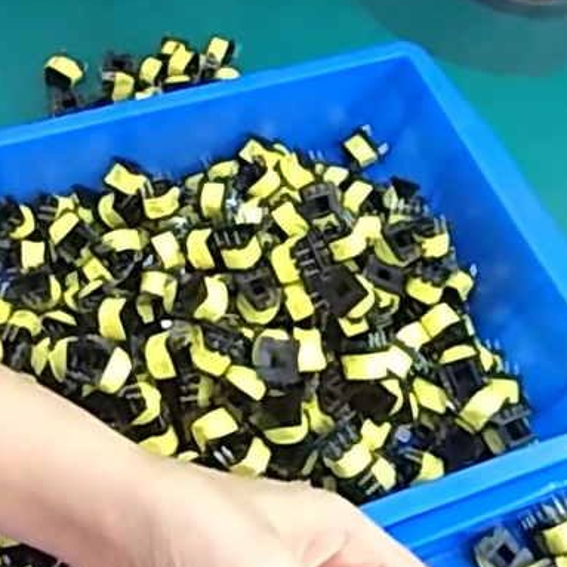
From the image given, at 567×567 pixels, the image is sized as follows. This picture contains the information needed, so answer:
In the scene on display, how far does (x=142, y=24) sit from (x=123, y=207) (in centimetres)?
22.7

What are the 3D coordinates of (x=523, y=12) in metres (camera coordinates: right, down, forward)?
(0.167, -0.192, 0.634)

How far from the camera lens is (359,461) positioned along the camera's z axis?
0.396m

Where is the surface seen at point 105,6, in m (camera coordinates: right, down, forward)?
(-0.128, -0.200, 0.609)

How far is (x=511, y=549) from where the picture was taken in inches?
17.68

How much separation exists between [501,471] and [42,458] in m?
0.201

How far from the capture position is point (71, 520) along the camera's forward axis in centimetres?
29.7

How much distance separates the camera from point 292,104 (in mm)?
491

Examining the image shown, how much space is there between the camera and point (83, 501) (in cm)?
29.0

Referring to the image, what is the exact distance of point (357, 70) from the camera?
1.602 ft

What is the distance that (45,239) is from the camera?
441 millimetres

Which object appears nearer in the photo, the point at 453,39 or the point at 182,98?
the point at 182,98

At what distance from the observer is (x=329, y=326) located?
419mm

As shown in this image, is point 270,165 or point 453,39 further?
point 453,39

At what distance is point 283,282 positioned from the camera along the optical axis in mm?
409

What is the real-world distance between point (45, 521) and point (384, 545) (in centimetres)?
11.4

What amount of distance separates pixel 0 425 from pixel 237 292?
0.453ft

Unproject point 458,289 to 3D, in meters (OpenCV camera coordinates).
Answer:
(0.089, 0.002, 0.482)

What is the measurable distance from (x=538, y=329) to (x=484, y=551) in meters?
0.115

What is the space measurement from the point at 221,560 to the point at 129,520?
0.105 feet
